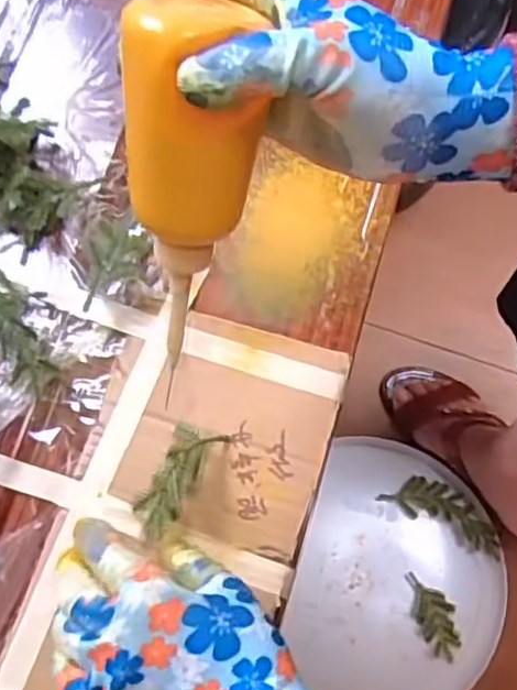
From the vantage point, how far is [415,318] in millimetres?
831

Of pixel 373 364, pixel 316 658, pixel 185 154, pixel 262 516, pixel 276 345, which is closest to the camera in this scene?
pixel 185 154

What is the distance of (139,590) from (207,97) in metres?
0.225

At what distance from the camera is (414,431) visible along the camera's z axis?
2.478 ft

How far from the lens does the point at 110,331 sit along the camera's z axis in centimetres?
49.4

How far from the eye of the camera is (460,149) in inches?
12.25

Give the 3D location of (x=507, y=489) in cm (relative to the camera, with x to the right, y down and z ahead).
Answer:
(24.1, 14.0, 65.9)

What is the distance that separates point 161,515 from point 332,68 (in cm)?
25.9

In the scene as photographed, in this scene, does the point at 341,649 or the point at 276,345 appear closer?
the point at 276,345

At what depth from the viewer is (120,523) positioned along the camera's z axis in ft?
1.442

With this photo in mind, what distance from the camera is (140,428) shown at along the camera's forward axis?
0.461m

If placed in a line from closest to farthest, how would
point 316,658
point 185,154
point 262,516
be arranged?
point 185,154 → point 262,516 → point 316,658

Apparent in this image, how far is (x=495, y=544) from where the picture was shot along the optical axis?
2.333 feet

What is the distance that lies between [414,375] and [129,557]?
0.515 meters

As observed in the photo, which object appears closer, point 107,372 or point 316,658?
point 107,372

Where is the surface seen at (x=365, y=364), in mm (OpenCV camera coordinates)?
(127, 25, 821)

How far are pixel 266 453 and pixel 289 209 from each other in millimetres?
182

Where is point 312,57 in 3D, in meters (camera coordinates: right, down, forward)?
(0.021, -0.109, 0.278)

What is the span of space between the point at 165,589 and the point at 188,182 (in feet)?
0.636

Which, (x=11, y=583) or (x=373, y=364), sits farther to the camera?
(x=373, y=364)

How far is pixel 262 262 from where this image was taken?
50.4cm

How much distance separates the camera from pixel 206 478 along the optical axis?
0.445 meters

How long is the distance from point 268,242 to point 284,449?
15.3cm
